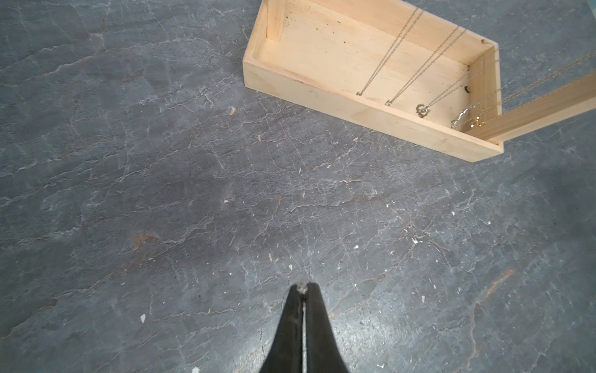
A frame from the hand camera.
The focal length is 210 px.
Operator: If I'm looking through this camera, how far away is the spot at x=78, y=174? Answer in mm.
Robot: About 181 mm.
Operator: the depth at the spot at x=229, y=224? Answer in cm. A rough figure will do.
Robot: About 20 cm.
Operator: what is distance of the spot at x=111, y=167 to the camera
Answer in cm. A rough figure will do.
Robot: About 19 cm.
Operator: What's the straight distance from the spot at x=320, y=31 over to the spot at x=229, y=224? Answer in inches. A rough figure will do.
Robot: About 10 in.
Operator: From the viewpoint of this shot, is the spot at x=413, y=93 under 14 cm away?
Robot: No.
